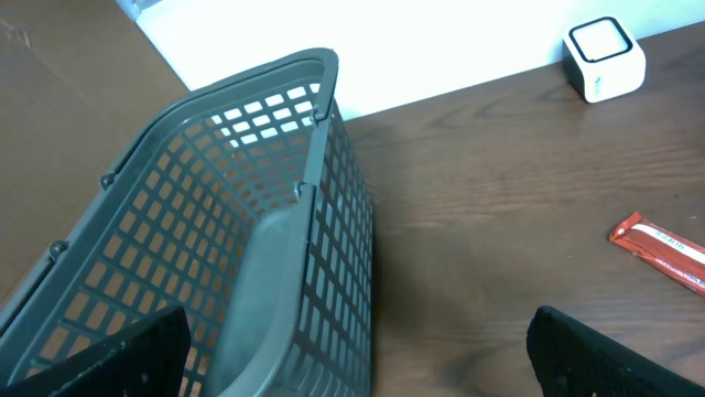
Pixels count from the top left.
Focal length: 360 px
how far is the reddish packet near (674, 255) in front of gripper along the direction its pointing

about 9.6 in

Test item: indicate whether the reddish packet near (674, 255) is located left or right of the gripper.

right

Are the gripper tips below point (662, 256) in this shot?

yes

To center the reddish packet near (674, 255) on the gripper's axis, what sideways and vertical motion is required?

right by 13.5 in and down by 5.9 in

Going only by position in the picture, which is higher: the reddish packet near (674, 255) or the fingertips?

the reddish packet near (674, 255)

